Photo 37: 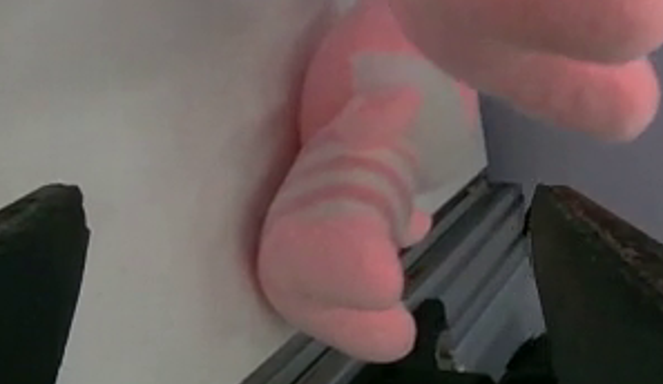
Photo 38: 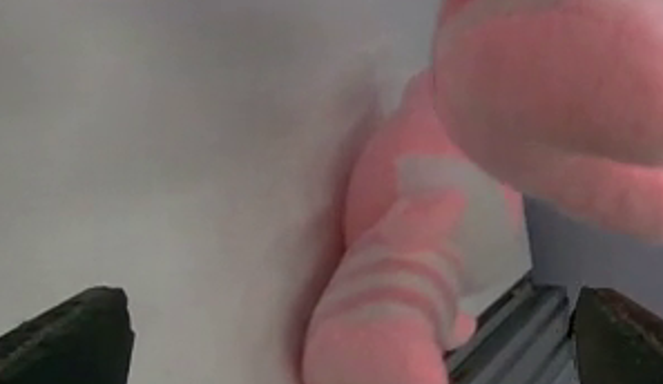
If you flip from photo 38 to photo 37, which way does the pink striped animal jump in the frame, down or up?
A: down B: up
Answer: B
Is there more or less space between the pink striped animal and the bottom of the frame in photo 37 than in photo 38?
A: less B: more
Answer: B
